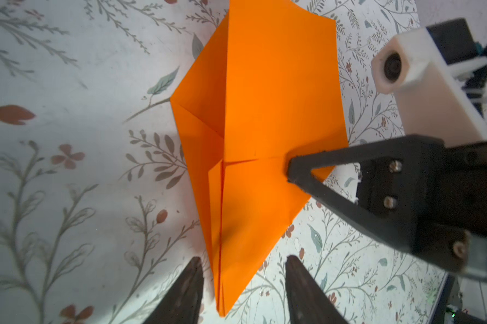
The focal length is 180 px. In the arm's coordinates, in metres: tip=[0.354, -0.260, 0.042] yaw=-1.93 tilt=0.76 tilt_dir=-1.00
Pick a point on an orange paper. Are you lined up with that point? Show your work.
Orange paper: at (269, 99)
Spot straight below the gripper: (227, 254)
Error right in the picture ≈ 0.020 m
Error up in the picture ≈ 0.091 m
Picture right, in the arm's axes = (cos(yaw), sin(yaw)) = (cos(-1.93), sin(-1.93)) = (-0.352, -0.936)
Picture up, in the arm's axes = (-sin(yaw), cos(yaw)) = (0.936, -0.352)
Move = error right × picture right + error up × picture up = 0.020 × (-0.352, -0.936) + 0.091 × (0.936, -0.352) = (0.078, -0.051) m
Target = tip + move = (0.354, -0.260) + (0.078, -0.051) = (0.432, -0.311) m
Length of the move = √(0.078² + (-0.051)²) = 0.093 m
Lined up (within 0.02 m)? 0.093 ≥ 0.02, so no
